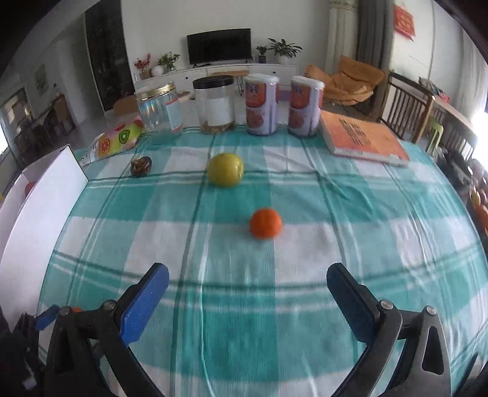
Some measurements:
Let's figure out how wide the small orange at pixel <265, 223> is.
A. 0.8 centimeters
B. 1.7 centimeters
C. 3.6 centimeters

C.

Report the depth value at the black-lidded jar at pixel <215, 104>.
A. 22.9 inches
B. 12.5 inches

B.

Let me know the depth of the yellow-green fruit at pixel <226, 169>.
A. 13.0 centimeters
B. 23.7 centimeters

B.

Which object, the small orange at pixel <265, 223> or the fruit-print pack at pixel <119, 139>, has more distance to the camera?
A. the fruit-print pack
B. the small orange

A.

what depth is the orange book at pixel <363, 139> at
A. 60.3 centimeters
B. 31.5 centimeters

B.

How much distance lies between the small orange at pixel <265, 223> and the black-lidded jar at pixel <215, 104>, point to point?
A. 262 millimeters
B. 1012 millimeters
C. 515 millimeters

A.

